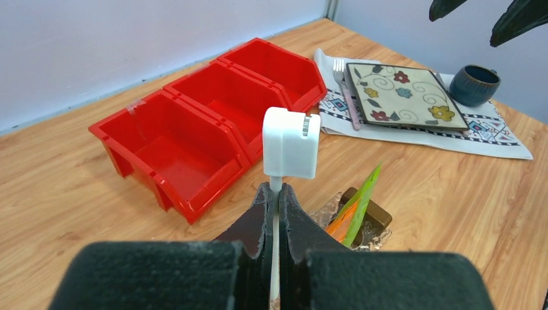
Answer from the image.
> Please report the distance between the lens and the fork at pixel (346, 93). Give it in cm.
58.6 cm
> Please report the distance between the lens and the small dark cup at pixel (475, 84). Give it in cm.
57.8 cm
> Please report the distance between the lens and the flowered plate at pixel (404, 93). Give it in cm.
60.2 cm
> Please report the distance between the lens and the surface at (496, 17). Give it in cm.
62.8 cm
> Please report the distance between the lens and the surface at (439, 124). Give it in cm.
53.2 cm
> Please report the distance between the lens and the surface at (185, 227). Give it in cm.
36.6 cm
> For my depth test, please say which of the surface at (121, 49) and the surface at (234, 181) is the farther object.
the surface at (121, 49)
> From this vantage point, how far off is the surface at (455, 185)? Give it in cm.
46.2 cm
